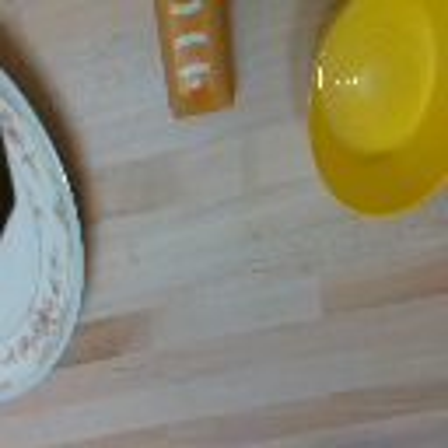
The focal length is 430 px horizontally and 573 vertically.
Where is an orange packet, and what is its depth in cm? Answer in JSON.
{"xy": [194, 57], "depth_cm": 29.6}
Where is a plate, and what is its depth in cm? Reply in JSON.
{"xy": [36, 264], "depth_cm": 37.1}
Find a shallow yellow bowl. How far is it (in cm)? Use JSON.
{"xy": [383, 103], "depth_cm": 32.7}
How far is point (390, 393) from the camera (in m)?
0.400
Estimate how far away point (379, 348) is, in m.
0.386
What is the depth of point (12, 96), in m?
0.316
